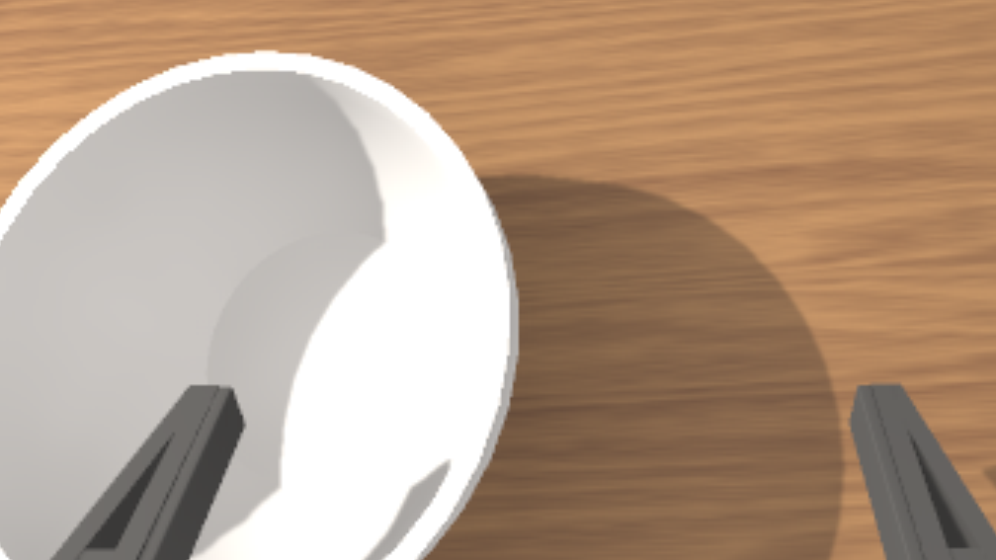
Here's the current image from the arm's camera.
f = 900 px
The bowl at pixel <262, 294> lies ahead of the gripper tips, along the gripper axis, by 3.8 cm.
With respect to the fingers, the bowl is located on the left.
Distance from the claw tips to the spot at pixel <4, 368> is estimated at 8.8 cm.
